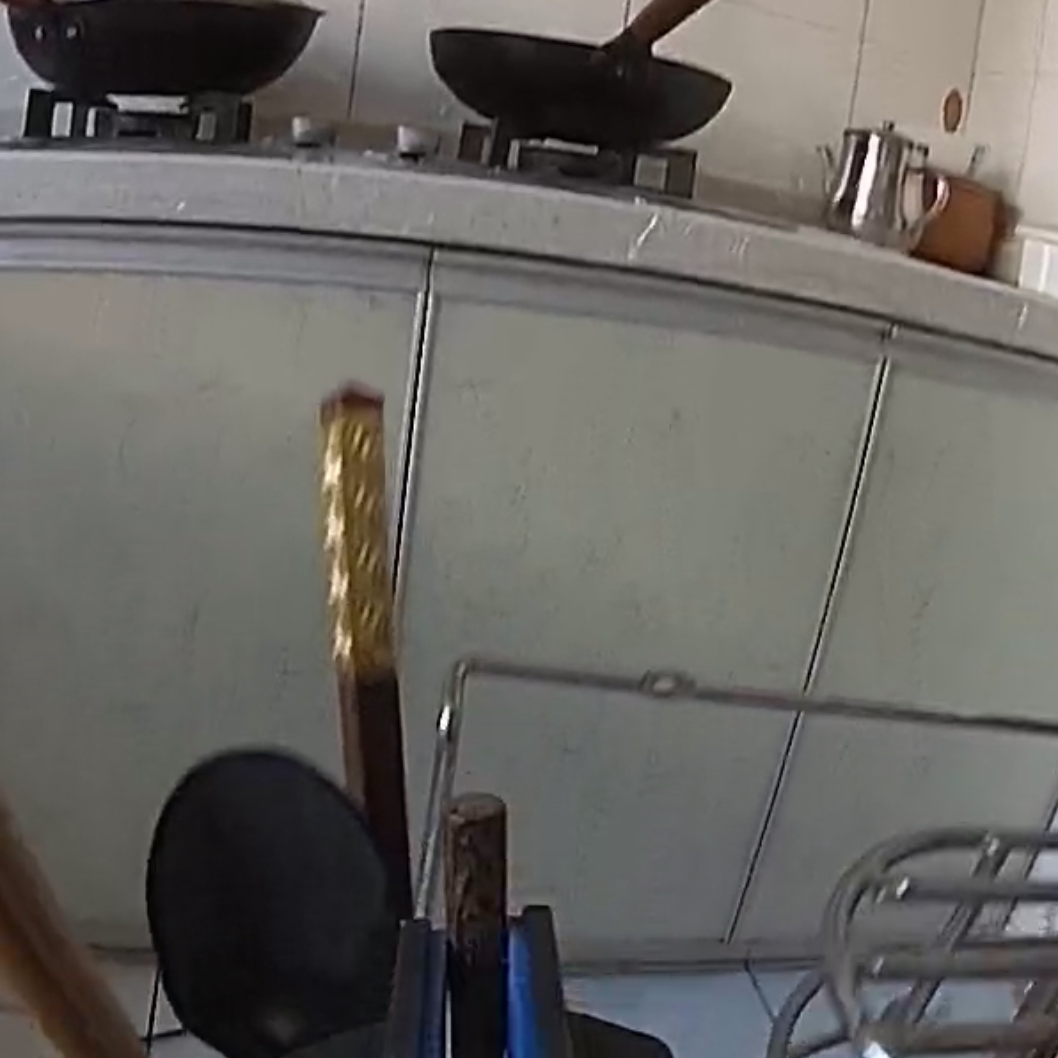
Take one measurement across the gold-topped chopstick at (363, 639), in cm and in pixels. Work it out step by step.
Physical size: about 5.7 cm
Endpoints: (348, 386), (375, 836)
Size in pixels = sqrt((375 - 348)^2 + (836 - 386)^2) = 451 px
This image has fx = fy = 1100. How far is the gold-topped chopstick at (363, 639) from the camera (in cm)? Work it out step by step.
Distance from the camera = focal length * physical size / size in pixels = 1100 * 5.7 / 451 = 13.9 cm
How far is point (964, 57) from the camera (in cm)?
126.5
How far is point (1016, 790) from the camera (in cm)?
111.2
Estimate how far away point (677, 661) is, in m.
0.979
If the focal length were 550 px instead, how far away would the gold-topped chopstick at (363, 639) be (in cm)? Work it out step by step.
Distance from the camera = focal length * physical size / size in pixels = 550 * 5.7 / 451 = 7.0 cm
